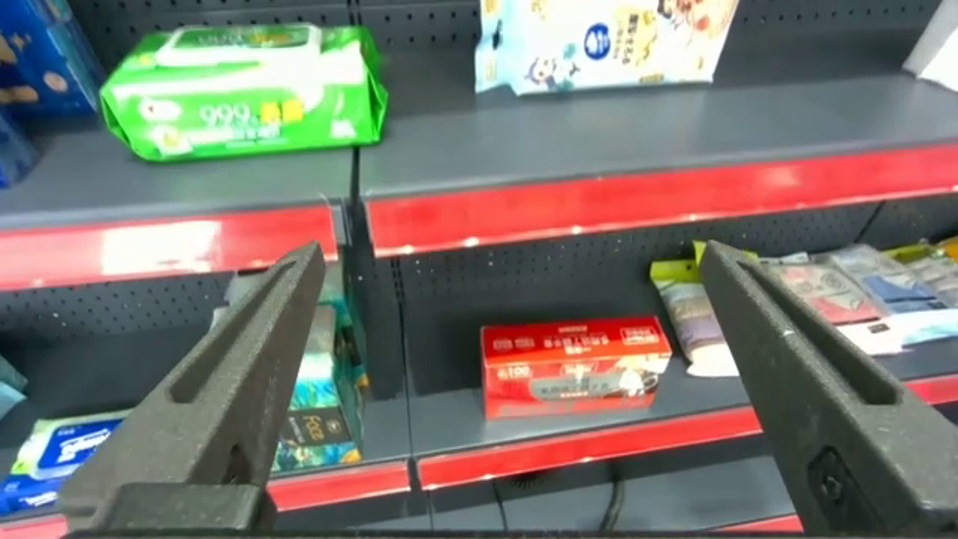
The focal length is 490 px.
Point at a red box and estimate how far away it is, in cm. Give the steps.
Position in the image: (574, 364)
Endpoints: (483, 373), (670, 359)
Size in pixels = √((670 − 483)² + (373 − 359)²) = 188 px
Actual size ≈ 23.8 cm
Distance = focal length × actual size ÷ size in pixels = 490 × 23.8 ÷ 188 = 62.0 cm
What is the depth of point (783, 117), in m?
0.438
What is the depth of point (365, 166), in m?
0.382
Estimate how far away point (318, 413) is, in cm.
54.6
